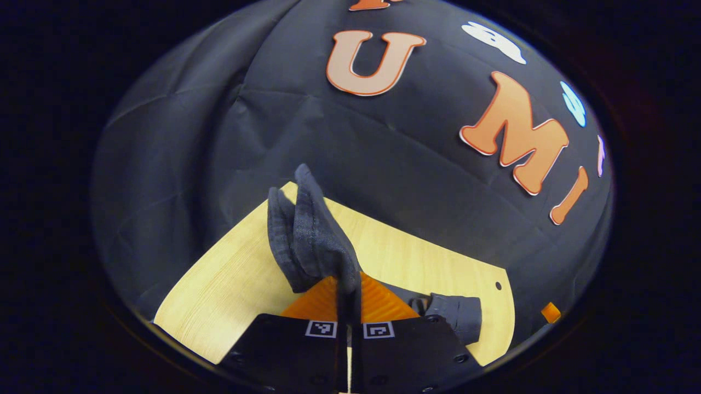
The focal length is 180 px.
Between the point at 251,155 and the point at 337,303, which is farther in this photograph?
the point at 251,155

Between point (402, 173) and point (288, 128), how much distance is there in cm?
33.5

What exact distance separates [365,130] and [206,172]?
1.740 feet

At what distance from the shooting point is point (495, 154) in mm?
332

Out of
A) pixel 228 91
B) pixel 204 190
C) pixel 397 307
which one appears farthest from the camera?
pixel 204 190

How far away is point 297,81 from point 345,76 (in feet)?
0.427

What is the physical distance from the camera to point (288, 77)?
329 millimetres

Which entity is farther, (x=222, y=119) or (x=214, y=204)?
(x=214, y=204)

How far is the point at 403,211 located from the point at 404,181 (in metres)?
0.109

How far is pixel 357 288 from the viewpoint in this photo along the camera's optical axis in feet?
0.361

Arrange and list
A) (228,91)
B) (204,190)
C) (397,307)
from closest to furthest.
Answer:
(397,307), (228,91), (204,190)

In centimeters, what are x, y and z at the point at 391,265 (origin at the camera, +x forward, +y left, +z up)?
(39.3, -9.7, -17.5)

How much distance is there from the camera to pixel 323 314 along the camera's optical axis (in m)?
0.077

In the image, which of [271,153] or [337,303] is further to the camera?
[271,153]

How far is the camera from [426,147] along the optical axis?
0.383 m

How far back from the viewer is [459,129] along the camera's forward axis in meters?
0.335

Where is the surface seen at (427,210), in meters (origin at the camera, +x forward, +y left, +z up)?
(0.487, -0.226, -0.032)

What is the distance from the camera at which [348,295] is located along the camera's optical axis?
0.106 m

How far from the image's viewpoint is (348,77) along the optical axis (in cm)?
31.5

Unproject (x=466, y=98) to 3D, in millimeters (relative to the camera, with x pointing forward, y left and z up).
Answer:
(281, -276, 281)

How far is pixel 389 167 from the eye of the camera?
1.417ft

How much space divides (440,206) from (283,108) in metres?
0.542

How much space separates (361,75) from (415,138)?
217mm
